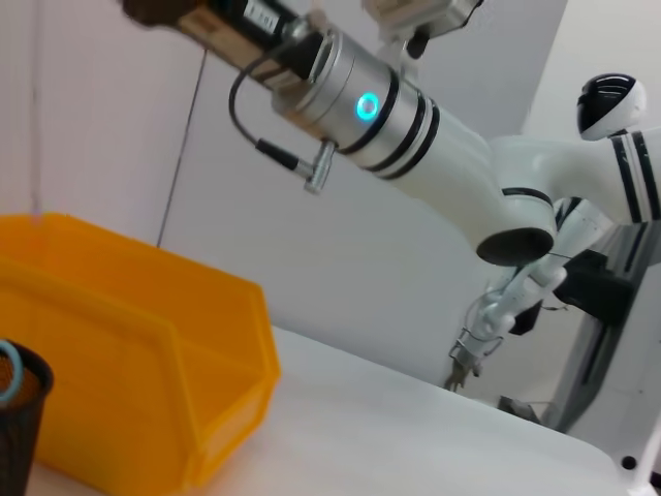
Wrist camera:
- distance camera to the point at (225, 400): 47.0 centimeters
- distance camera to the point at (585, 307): 187.8 centimeters
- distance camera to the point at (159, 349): 34.3 centimeters
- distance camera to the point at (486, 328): 187.9 centimeters
